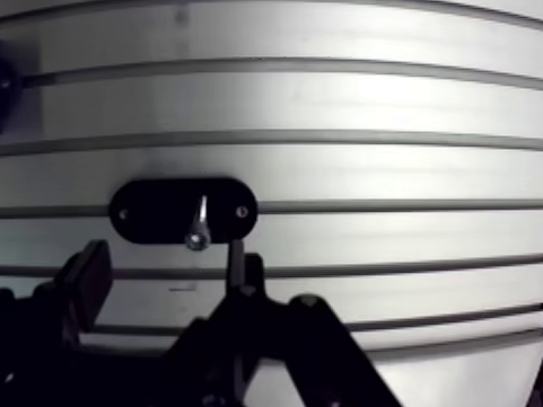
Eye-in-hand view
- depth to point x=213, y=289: 320 millimeters
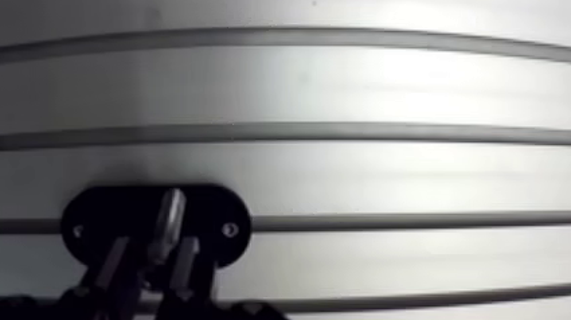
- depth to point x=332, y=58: 264 millimeters
